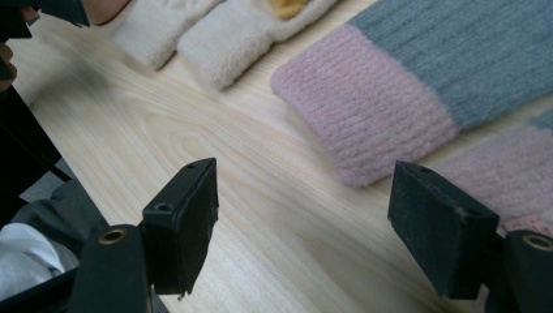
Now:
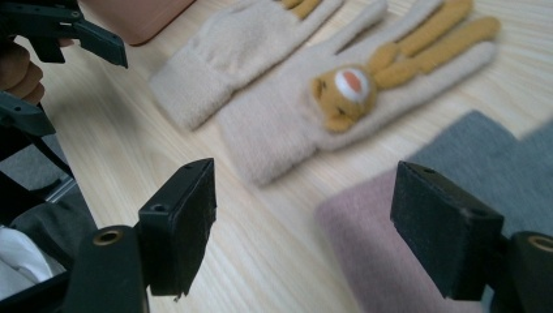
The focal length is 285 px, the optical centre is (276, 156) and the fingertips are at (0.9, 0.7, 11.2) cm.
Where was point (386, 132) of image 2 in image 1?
[338, 11]
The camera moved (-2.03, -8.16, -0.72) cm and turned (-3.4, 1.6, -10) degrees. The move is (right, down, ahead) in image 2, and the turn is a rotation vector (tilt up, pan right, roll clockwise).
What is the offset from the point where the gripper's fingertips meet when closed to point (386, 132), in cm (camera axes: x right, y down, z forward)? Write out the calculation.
In image 1: (338, 11)
Lens distortion: small
With the camera's turn undone = (338, 11) rotated by (3.4, -1.6, 10) degrees = (358, 3)
Disparity in y = 3 - 132 = -129 px
Pixels from centre = 3 - 156 = -153 px
Depth = (focal length * move down - pixels from centre * move ahead) / disparity = (285 * (-8.16) - (-153) * (-0.72)) / (-129) = (-2325.6 - 110.16) / (-129) = -2435.76 / (-129) = 18.9 cm
Right of the camera = (x - centre x) * depth / focal length = (386 - 276) * 18.9 / 285 = 7.3 cm
Down from the camera = (y - centre y) * depth / focal length = (132 - 156) * 18.9 / 285 = -1.6 cm
Offset = (right, down, depth) - fingertips = (7.3, -1.6, 18.9) - (0.9, 0.7, 11.2) = (6.4, -2.3, 7.7) cm
Between the fingers? no
